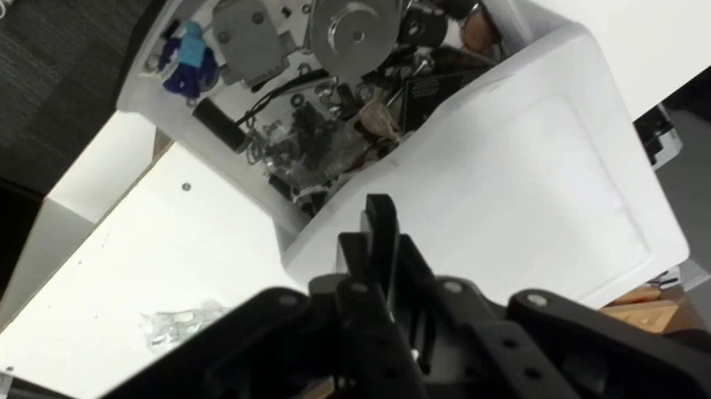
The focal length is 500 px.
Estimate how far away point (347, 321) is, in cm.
10.5
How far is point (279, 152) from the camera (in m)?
0.278
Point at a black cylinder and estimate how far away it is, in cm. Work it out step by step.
Location: (209, 113)
Endpoints: (198, 104), (246, 147)
Span in pixels = √((246 - 198)² + (147 - 104)²) = 64 px
Actual span ≈ 3.4 cm
Distance = focal length × actual span / span in pixels = 500 × 3.4 / 64 = 26.6 cm
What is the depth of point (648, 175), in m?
0.258
